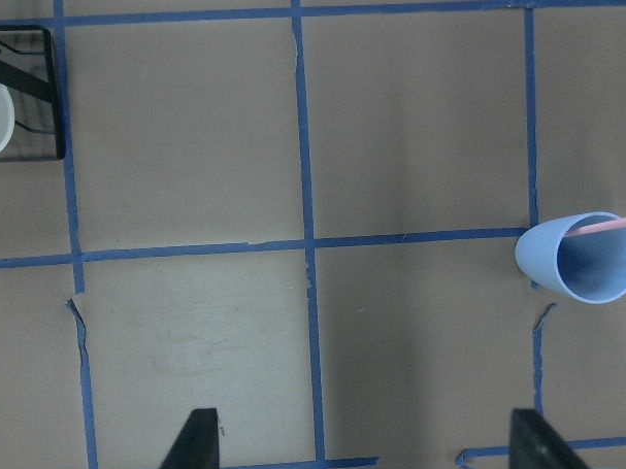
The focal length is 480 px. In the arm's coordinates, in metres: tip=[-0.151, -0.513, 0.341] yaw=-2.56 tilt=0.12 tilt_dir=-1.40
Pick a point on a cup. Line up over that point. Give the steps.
Cup: pixel (592, 268)
Where the gripper would land: (322, 302)
Gap right in the picture ≈ 0.261 m
Gap up in the picture ≈ 0.032 m
Picture right, in the arm's axes = (cos(yaw), sin(yaw)) = (cos(-2.56), sin(-2.56)) = (-0.836, -0.549)
Picture up, in the arm's axes = (-sin(yaw), cos(yaw)) = (0.549, -0.836)
Move = gap right × picture right + gap up × picture up = 0.261 × (-0.836, -0.549) + 0.032 × (0.549, -0.836) = (-0.201, -0.170) m
Target = tip + move = (-0.151, -0.513) + (-0.201, -0.170) = (-0.352, -0.683) m
Distance to move = √((-0.201)² + (-0.170)²) = 0.263 m
Lined up already (within 0.02 m)? 0.263 ≥ 0.02, so no
